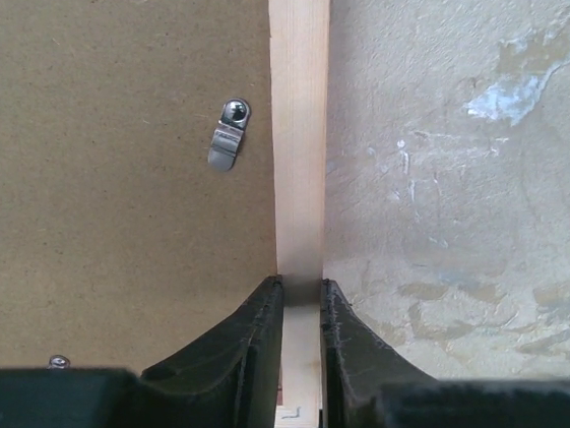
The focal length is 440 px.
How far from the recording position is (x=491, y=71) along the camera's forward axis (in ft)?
0.415

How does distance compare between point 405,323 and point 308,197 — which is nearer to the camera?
point 308,197

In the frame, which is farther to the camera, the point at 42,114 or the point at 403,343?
the point at 403,343

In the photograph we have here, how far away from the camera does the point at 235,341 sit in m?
0.091

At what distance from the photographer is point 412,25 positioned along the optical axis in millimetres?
123

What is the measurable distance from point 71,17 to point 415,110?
99 mm

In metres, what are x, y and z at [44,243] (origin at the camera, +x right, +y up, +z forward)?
(-0.081, -0.010, 0.155)

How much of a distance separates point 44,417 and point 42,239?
5.41 inches

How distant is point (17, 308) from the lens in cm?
17.0

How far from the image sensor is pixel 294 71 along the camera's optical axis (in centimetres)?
11.9

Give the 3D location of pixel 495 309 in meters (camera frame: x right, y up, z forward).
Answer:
(0.085, -0.039, 0.169)

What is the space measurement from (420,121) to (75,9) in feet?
0.333

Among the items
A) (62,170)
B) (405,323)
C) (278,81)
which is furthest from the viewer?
(405,323)

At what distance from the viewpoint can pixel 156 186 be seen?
14.1 centimetres

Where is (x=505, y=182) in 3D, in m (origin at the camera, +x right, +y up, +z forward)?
(0.076, 0.011, 0.143)

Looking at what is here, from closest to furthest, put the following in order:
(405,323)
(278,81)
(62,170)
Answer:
(278,81) → (62,170) → (405,323)

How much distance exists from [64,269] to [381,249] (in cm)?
11.3

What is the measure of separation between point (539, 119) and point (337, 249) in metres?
0.080

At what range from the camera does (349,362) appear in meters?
0.078

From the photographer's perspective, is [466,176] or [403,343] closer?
[466,176]

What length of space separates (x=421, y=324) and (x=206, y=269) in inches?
3.52

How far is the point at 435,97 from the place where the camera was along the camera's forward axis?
132 mm

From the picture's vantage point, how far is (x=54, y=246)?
0.509ft
